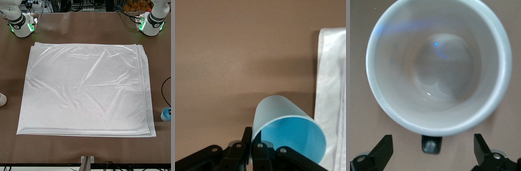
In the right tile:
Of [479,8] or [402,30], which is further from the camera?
[402,30]

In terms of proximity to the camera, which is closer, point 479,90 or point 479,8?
point 479,8

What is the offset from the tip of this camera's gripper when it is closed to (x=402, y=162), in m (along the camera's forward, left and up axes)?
(0.021, 0.042, -0.043)

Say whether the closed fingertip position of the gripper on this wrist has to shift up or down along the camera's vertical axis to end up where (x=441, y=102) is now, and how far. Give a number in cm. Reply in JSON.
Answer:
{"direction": "up", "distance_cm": 4.0}

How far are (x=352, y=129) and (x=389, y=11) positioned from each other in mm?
161

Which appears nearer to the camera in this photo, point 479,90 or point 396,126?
point 479,90

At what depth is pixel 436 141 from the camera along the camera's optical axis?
15.9 centimetres

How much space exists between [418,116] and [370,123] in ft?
0.331

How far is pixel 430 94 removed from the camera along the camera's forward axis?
0.169m

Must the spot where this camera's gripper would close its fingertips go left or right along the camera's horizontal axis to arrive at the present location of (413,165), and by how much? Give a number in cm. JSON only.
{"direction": "left", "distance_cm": 2.6}

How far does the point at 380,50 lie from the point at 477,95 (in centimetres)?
10.1

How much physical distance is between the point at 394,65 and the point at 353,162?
87 millimetres

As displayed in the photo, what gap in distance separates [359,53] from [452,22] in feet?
0.403

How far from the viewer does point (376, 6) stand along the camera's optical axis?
0.171 metres

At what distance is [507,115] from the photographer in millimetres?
162

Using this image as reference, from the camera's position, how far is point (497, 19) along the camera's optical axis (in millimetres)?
154

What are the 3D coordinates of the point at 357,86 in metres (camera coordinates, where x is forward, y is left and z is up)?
(0.183, 0.101, -0.001)

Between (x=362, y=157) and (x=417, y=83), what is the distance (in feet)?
0.303

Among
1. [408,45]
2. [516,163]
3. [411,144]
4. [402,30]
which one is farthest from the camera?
[411,144]

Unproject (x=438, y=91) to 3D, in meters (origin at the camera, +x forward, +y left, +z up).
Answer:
(0.169, -0.004, -0.008)

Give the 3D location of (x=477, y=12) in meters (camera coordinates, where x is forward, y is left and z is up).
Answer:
(0.105, -0.032, 0.057)

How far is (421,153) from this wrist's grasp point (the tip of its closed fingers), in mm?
36

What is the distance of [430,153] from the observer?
0.166m

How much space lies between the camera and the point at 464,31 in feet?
0.479

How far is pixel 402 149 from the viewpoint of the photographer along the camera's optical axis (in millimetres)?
183

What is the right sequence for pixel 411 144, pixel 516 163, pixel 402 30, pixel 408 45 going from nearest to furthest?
pixel 516 163 → pixel 402 30 → pixel 408 45 → pixel 411 144

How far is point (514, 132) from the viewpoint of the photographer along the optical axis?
162 mm
